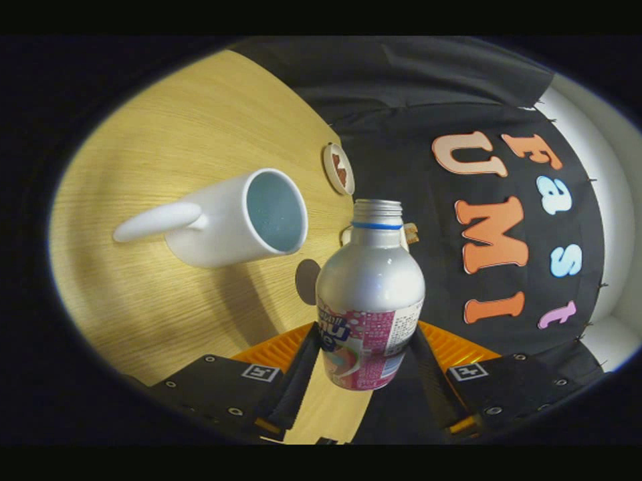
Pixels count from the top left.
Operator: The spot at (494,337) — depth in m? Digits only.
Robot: 0.534
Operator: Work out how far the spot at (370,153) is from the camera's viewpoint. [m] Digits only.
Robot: 0.753
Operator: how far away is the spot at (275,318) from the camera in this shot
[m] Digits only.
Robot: 0.255
